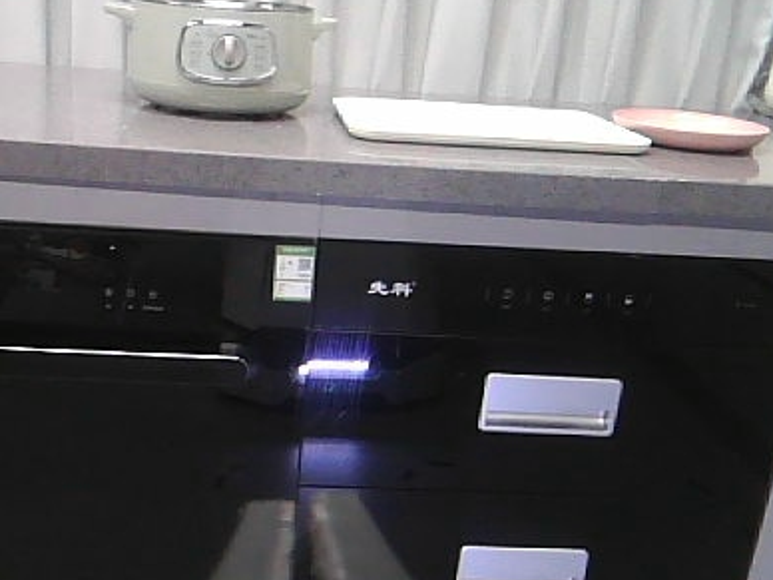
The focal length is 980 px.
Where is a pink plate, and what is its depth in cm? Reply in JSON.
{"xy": [672, 128], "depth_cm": 129.2}
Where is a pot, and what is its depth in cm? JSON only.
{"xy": [204, 52], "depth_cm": 119.3}
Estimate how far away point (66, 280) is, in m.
1.051
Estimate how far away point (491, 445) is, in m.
1.159
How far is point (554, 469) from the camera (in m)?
1.178
